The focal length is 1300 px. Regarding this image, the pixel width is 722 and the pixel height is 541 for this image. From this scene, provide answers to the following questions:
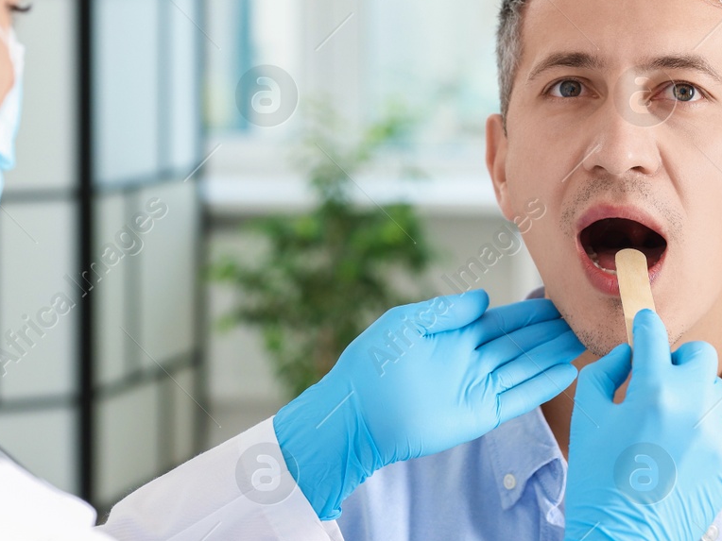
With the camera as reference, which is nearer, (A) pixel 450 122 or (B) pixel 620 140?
(B) pixel 620 140

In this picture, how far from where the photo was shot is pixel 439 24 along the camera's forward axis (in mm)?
4553

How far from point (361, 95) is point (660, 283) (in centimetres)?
333

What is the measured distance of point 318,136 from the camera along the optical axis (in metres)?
4.11

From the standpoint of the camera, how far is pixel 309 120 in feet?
14.9

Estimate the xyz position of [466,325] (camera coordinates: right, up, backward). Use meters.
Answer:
(0.11, -0.06, -1.36)

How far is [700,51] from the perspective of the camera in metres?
1.34

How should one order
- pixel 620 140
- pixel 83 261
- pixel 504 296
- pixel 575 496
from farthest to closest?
pixel 504 296 > pixel 83 261 > pixel 620 140 > pixel 575 496

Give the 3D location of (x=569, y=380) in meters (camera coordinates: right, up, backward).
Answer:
(0.21, -0.11, -1.32)

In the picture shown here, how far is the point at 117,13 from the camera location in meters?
3.70

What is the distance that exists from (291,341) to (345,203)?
525 millimetres

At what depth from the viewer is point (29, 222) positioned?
3505 millimetres

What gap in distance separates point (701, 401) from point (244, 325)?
313 cm

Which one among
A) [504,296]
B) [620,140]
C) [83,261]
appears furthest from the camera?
[504,296]

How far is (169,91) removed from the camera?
13.0 feet

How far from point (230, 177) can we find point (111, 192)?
1.08 m

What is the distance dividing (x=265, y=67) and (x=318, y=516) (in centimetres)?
357

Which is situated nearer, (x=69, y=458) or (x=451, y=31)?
(x=69, y=458)

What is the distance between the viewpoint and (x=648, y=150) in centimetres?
134

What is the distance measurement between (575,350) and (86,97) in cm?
247

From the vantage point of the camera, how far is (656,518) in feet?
3.36

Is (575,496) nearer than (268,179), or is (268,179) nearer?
(575,496)

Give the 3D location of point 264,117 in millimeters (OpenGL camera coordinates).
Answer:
(-352, 561, -4800)
